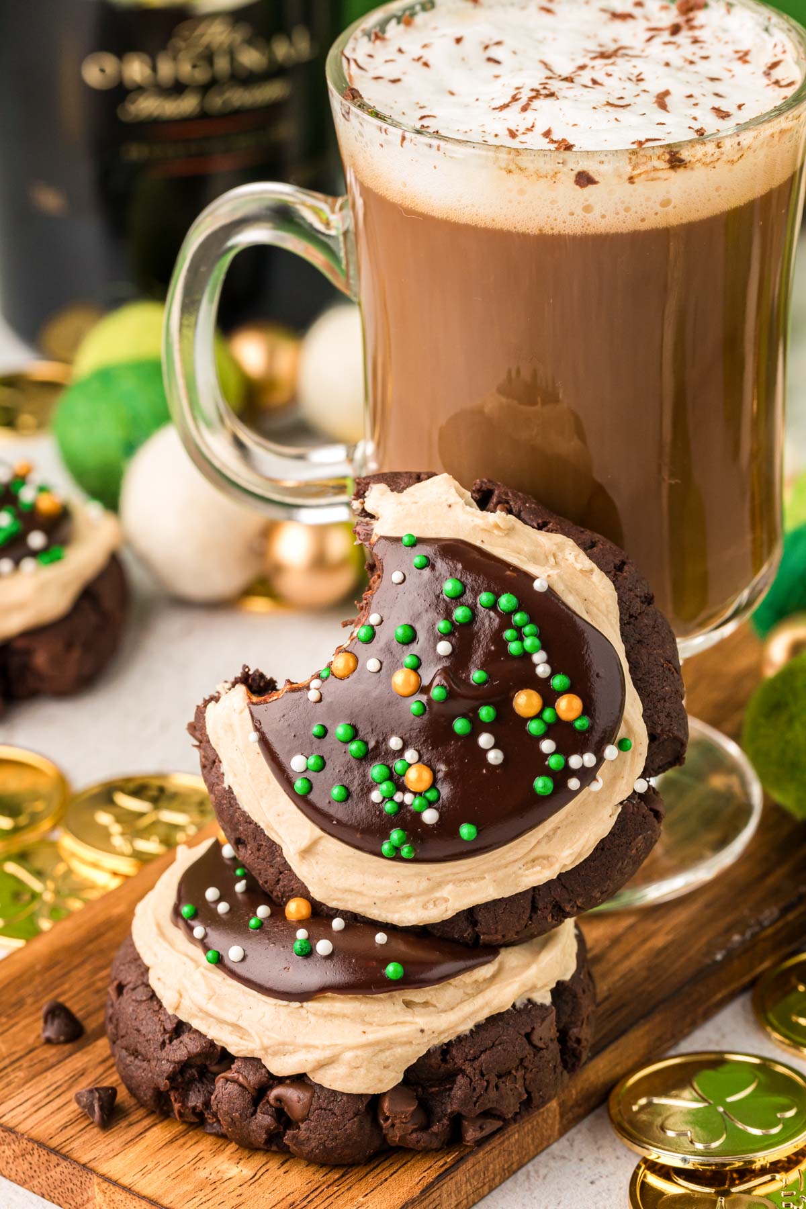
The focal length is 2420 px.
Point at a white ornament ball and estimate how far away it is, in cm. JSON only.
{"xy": [187, 525], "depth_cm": 48.7}
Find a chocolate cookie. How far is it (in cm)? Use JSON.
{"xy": [349, 1120], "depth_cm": 34.1}
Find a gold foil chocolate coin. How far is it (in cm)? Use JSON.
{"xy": [134, 820], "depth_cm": 43.4}
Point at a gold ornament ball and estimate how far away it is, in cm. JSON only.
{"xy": [312, 562], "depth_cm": 49.0}
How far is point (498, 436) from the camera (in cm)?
37.2
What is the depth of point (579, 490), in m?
0.37
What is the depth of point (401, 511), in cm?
34.8
